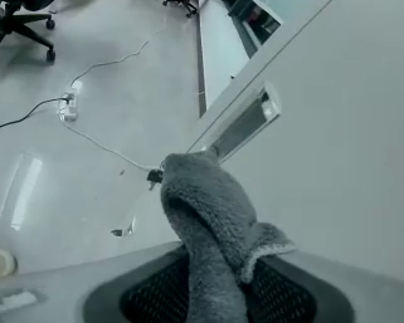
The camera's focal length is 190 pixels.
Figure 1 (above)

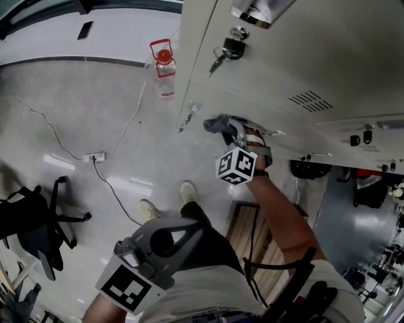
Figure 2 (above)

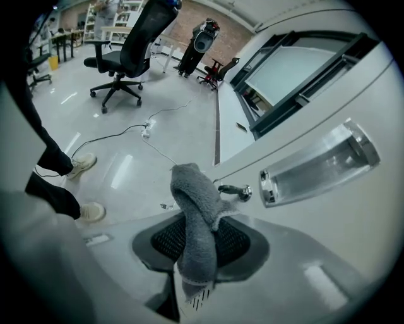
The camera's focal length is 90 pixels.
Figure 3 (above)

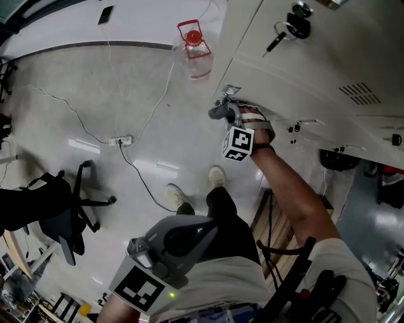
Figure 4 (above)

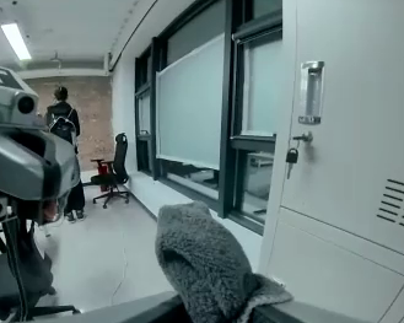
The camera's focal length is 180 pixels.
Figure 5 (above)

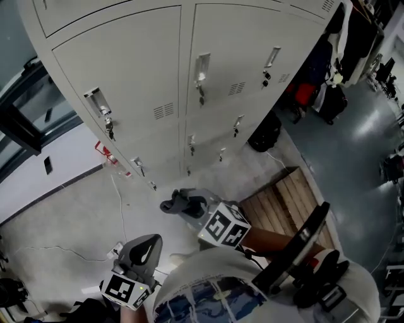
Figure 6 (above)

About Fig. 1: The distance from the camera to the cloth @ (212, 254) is 87 mm.
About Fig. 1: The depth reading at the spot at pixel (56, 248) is 569 mm.
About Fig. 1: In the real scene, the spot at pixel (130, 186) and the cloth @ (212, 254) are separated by 809 mm, point to point.
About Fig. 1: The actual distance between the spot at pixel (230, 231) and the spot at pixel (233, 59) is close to 1524 mm.
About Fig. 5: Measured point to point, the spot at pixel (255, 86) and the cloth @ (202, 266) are 1451 mm apart.
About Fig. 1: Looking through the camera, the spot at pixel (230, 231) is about 85 mm away.
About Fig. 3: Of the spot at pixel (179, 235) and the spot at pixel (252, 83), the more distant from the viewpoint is the spot at pixel (252, 83).
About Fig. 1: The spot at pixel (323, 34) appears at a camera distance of 93 mm.
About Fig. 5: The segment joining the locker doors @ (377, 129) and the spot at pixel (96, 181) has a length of 3335 mm.
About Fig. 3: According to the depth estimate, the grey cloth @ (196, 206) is 83 mm from the camera.
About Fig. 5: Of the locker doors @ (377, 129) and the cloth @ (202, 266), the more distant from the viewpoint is the locker doors.
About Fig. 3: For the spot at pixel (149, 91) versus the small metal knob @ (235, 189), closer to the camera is the small metal knob @ (235, 189).
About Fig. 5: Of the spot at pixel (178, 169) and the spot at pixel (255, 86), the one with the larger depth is the spot at pixel (178, 169).
